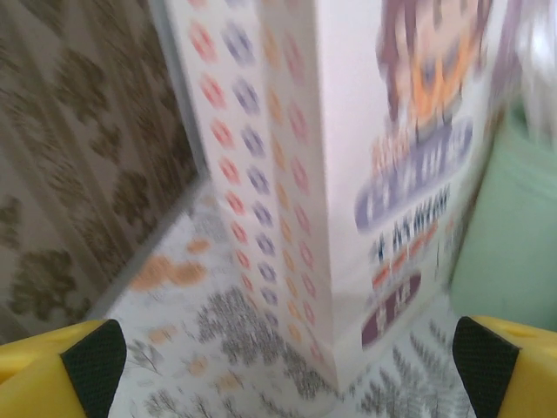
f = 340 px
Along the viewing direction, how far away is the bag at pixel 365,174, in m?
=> 0.138 meters.
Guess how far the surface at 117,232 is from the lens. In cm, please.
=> 40.6 centimeters.
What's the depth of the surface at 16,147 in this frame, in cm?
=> 28.4 centimeters.
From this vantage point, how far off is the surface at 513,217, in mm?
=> 192 millimeters.
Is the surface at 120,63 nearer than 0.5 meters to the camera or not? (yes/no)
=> Yes.
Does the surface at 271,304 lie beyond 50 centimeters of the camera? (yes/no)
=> No.
